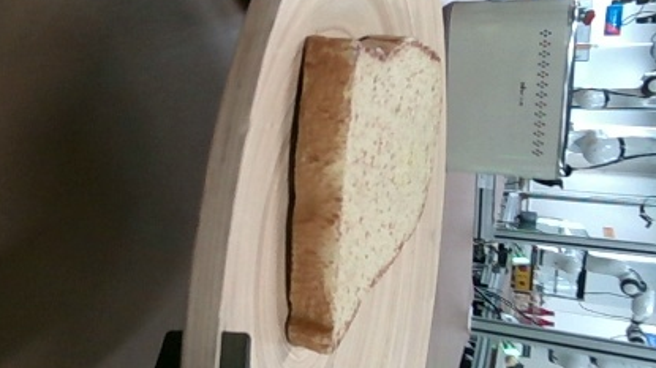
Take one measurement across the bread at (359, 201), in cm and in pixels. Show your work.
True size ≈ 11.2 cm
Edge pixels: (344, 336), (378, 36)
Size in the image = sqrt((378 - 344)^2 + (336 - 36)^2) = 302 px
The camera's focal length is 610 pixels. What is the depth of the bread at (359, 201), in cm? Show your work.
Distance from the camera = focal length * true size / size in the image = 610 * 11.2 / 302 = 22.6 cm
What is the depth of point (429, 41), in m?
0.302
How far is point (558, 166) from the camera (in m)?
0.820
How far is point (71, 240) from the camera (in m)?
0.224
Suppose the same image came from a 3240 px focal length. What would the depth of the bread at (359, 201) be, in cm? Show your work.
Distance from the camera = focal length * true size / size in the image = 3240 * 11.2 / 302 = 120.2 cm
